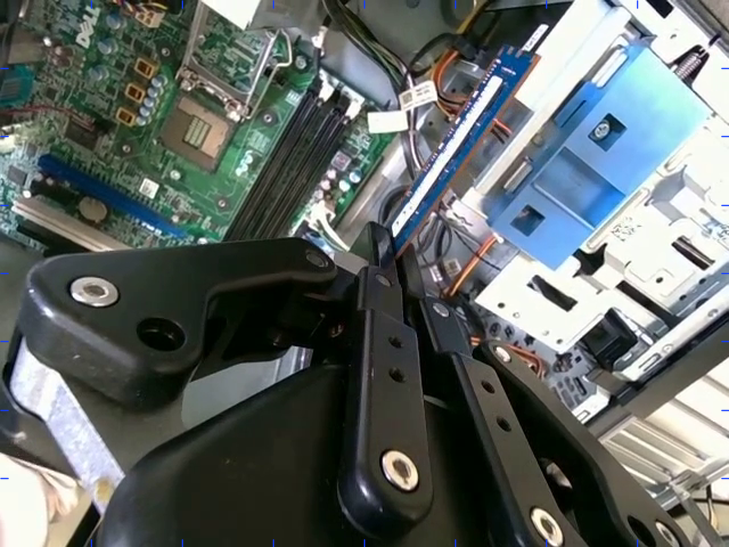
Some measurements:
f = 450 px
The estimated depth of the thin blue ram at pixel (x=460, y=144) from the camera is 0.14 m.
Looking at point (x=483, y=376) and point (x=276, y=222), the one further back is point (x=276, y=222).
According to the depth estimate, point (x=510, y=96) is 0.13 m from the camera.
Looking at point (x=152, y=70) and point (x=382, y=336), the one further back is point (x=152, y=70).
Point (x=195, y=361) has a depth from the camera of 0.07 m.
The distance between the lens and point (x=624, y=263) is 0.21 m.
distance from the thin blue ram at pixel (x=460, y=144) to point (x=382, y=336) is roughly 0.07 m
